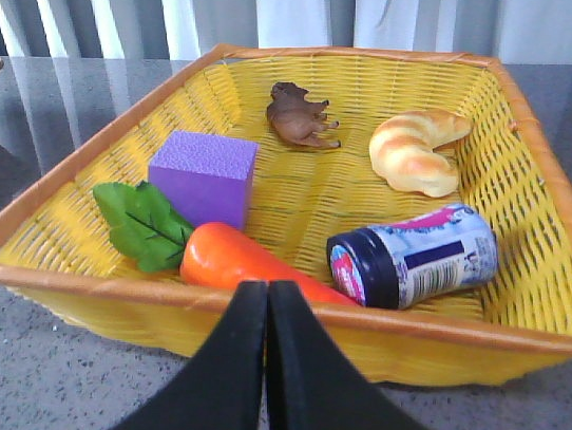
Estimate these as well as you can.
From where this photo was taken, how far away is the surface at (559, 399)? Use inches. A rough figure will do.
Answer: About 10 inches.
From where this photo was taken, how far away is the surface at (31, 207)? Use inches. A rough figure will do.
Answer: About 11 inches.
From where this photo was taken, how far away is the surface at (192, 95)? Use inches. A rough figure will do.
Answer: About 18 inches.
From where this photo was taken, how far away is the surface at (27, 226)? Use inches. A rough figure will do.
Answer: About 11 inches.
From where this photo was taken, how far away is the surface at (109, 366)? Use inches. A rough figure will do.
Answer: About 11 inches.
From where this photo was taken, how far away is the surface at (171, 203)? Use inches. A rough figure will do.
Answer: About 12 inches.
